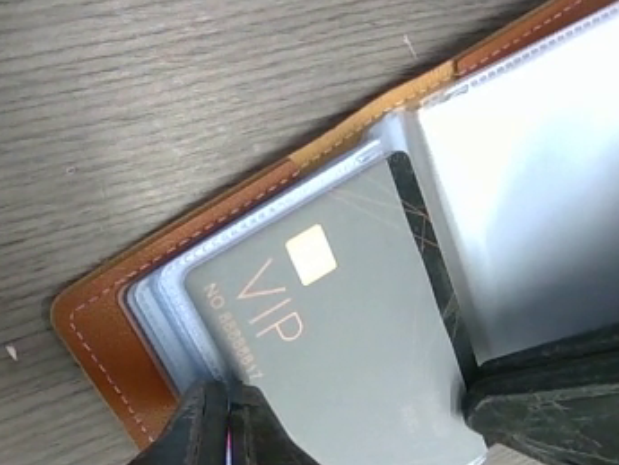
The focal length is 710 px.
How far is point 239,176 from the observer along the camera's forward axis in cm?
14.5

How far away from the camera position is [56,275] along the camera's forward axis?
0.130 meters

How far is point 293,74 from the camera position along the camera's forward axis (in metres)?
0.147

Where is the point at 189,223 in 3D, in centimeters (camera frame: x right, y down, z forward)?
(-2.4, -0.2, 13.9)

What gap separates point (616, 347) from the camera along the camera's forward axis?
16.4 cm

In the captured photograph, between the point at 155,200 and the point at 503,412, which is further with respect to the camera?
the point at 503,412

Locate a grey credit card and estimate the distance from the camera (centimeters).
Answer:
(338, 327), 15.4 centimeters

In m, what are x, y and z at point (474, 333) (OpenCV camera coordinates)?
(0.040, 0.025, 0.176)

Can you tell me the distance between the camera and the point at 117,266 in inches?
5.24

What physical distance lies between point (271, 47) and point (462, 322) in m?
0.078

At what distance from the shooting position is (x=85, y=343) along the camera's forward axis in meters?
0.132

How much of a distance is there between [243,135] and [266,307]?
3.5 centimetres

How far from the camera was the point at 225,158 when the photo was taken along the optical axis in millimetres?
143

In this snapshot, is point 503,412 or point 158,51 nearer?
point 158,51

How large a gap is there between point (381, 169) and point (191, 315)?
0.050 m

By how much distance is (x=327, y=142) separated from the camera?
151 millimetres

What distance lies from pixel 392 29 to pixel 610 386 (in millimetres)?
89
